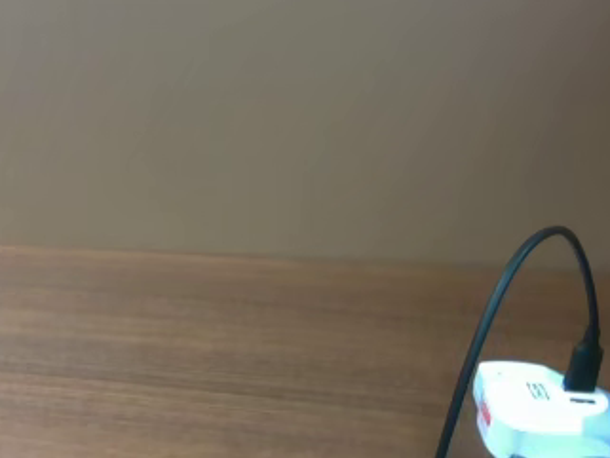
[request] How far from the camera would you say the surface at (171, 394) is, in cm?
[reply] about 41.5 centimeters
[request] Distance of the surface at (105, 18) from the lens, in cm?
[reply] about 55.9 centimeters
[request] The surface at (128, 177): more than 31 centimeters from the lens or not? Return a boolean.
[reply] true
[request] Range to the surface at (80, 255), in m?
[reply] about 0.621 meters
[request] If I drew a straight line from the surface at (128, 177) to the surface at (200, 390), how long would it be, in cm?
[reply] about 27.5 centimeters
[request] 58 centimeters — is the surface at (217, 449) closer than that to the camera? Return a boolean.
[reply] true
